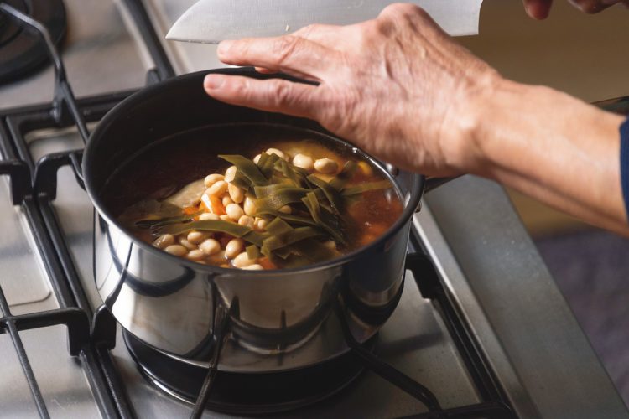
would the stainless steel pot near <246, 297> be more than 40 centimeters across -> nope
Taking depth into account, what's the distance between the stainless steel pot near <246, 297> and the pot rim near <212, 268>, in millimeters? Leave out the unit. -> 27
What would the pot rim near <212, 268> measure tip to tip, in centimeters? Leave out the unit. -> 16.8
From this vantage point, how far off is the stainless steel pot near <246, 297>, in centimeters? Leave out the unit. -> 68.1
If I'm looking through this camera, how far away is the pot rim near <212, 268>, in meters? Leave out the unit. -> 0.665
